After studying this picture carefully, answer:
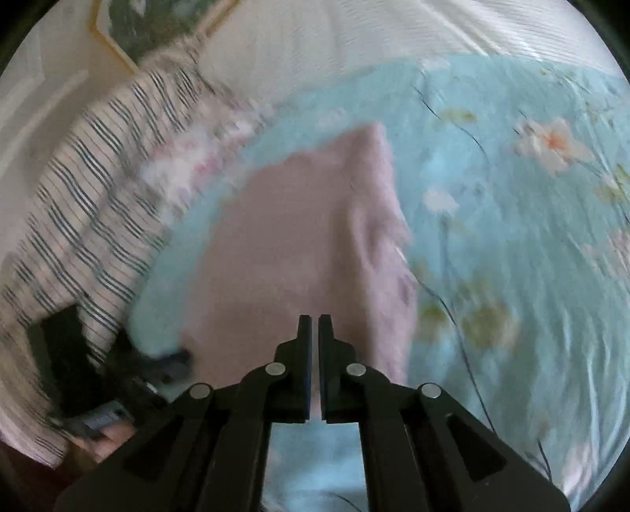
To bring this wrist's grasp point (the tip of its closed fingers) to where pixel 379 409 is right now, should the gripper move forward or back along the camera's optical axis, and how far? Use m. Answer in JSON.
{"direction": "back", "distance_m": 0.070}

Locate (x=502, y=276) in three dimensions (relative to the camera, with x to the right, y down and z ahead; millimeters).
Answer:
(130, 11, 128)

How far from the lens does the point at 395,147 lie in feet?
0.870

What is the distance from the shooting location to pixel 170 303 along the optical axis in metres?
0.342

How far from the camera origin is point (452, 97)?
25.0cm

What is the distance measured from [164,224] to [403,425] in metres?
0.660

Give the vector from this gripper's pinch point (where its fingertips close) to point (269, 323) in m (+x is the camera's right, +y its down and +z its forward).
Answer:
(-0.031, 0.008, 0.036)

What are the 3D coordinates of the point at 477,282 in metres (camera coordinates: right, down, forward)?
(0.114, 0.015, 0.139)

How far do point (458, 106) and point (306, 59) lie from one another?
1.271 feet

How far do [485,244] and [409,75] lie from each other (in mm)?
362

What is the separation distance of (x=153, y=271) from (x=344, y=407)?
545 millimetres

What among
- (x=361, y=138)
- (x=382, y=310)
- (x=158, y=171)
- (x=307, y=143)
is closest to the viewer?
(x=382, y=310)

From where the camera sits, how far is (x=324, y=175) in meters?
0.222

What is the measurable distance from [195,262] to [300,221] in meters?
0.254

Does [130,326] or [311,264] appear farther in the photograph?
[130,326]

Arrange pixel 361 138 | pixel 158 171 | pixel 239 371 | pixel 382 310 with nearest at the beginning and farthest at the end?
pixel 382 310
pixel 239 371
pixel 361 138
pixel 158 171

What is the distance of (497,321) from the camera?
0.378ft

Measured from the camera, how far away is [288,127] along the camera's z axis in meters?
0.462

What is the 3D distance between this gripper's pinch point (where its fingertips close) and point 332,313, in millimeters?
17

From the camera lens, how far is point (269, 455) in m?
0.137

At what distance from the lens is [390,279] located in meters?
0.134

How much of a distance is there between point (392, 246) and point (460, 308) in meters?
0.066

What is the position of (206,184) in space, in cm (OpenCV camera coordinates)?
(-27.8, -19.8, 57.1)

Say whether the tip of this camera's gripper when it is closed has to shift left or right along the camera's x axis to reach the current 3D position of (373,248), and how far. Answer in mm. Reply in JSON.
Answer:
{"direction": "right", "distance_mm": 35}

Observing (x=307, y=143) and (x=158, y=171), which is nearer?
(x=307, y=143)

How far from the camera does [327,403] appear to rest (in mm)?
69

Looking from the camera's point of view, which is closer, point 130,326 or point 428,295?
point 428,295
